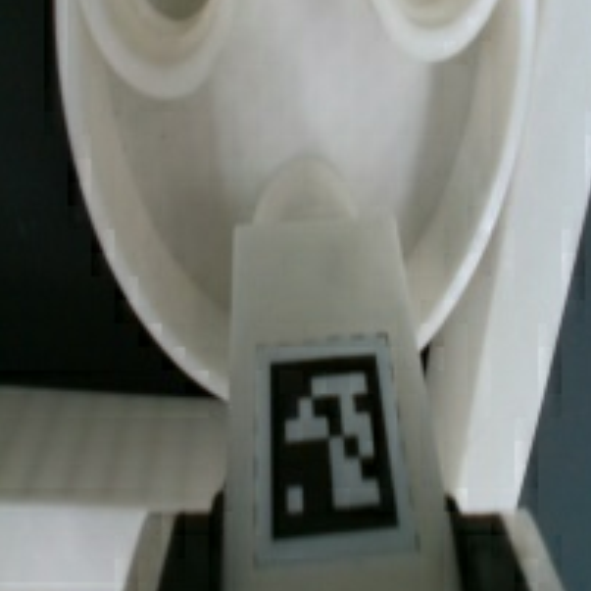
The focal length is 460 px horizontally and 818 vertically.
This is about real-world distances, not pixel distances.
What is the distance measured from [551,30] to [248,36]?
0.071 meters

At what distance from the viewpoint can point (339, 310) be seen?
0.086 m

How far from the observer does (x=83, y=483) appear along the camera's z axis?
0.128 m

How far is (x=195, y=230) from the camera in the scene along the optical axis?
0.132 m

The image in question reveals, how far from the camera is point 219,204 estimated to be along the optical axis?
0.428 feet

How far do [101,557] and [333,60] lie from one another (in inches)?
3.86

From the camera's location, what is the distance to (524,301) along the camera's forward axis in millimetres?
119

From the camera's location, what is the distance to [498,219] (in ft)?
0.380

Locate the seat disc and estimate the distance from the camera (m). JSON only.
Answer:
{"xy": [151, 207], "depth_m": 0.128}

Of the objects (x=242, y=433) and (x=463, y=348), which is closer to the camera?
(x=242, y=433)

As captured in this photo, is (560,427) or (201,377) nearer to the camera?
(201,377)

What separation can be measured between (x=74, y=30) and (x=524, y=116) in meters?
0.101

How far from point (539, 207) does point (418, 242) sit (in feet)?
0.105

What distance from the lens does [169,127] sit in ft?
0.404

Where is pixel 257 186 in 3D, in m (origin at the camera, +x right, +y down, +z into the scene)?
(-0.011, -0.017, 0.130)

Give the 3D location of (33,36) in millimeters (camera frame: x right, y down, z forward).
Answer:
(-67, -37, 121)

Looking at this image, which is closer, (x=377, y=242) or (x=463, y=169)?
(x=377, y=242)

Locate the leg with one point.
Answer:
(327, 369)

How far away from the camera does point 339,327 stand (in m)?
0.084
